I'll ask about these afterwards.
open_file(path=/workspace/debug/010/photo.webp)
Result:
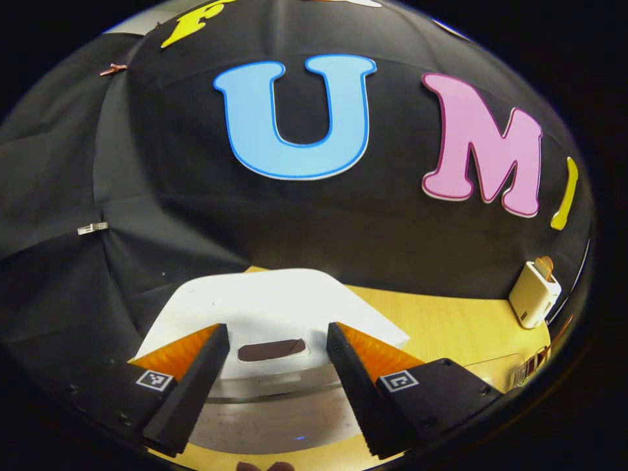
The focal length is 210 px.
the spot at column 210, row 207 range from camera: 49.2 centimeters
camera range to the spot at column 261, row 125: 35.7 centimeters
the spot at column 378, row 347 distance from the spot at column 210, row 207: 51.9 centimeters
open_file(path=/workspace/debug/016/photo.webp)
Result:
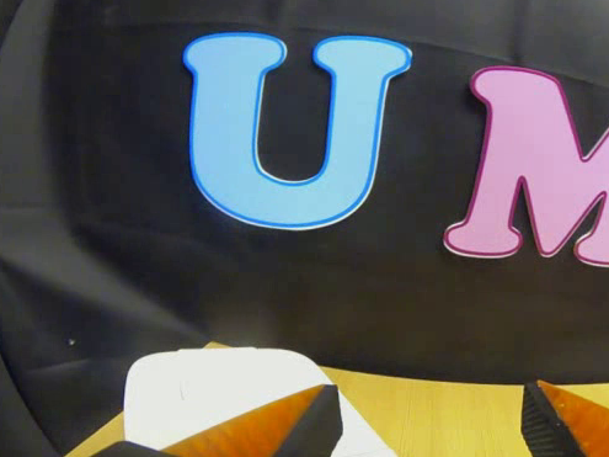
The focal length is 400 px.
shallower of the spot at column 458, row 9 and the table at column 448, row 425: The spot at column 458, row 9
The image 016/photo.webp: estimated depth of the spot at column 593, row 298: 50.0 centimeters
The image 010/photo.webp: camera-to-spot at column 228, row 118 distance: 35.6 centimeters
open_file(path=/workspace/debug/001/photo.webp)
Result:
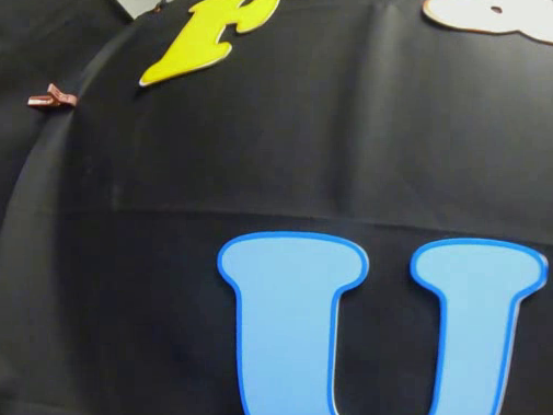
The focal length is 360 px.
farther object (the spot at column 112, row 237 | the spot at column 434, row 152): The spot at column 112, row 237
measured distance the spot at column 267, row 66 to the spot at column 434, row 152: 27.3 centimeters
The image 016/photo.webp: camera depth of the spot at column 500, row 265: 52.5 centimeters
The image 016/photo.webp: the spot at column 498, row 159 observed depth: 46.5 centimeters
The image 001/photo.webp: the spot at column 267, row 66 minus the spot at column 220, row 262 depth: 7.5 centimeters
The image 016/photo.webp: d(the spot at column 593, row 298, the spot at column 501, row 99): 39.9 centimeters
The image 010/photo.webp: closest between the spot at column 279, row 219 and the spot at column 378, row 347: The spot at column 378, row 347
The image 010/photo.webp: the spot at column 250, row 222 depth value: 50.8 centimeters
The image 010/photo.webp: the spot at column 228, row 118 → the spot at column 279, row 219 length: 29.1 centimeters
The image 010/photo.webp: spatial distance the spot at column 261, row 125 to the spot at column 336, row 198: 22.6 centimeters
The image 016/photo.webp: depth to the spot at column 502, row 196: 48.1 centimeters
